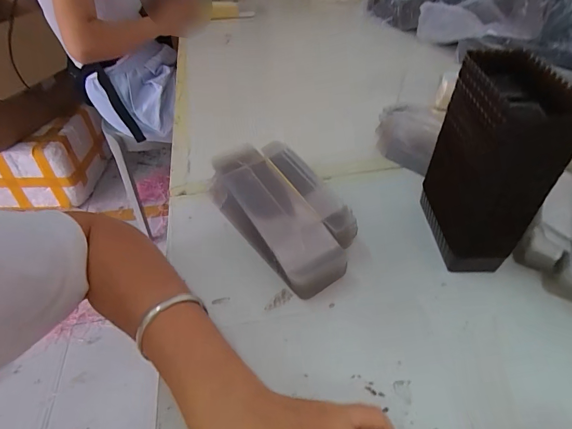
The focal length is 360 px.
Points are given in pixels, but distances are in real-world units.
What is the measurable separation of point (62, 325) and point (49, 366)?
12.4 centimetres

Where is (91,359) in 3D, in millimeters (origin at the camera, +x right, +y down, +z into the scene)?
(-572, 426, 1063)

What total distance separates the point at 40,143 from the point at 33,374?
807mm

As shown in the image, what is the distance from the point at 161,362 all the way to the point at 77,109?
1.62 meters

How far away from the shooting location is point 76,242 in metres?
0.28

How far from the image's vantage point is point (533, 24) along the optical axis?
0.55 meters

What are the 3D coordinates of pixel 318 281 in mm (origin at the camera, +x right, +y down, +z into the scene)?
(30, 63, 339)

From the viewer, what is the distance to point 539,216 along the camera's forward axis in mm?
334

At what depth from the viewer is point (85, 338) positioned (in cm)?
111.0

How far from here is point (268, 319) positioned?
1.082 ft

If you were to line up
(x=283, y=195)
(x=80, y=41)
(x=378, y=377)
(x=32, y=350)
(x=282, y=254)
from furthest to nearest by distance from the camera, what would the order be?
(x=32, y=350) → (x=80, y=41) → (x=283, y=195) → (x=282, y=254) → (x=378, y=377)

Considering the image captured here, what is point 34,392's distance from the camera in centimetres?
98.3

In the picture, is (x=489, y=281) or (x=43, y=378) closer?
(x=489, y=281)

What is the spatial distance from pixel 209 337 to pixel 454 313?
219mm

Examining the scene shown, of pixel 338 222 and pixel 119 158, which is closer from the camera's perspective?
pixel 338 222

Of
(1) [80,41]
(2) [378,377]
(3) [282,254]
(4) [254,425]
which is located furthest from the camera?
(1) [80,41]

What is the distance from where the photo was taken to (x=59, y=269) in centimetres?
25.5

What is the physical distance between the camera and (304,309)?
33.6 centimetres

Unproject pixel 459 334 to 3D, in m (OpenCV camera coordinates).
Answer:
(0.150, 0.104, 0.314)

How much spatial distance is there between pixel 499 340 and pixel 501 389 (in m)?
0.04

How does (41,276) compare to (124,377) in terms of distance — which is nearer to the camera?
(41,276)

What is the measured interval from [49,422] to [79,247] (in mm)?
945

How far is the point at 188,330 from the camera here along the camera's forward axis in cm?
25.0
